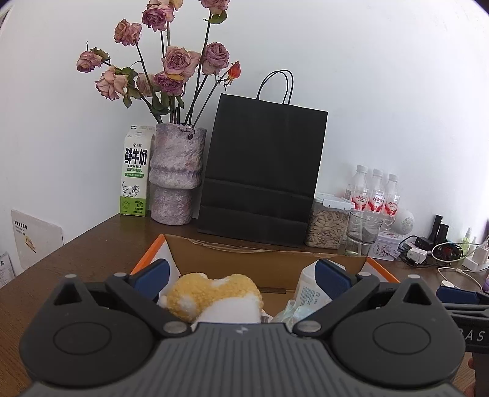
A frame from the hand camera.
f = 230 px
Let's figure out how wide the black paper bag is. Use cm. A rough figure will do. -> 25 cm
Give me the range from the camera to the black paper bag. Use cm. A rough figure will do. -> 49 cm
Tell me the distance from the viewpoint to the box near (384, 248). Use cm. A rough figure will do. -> 50 cm
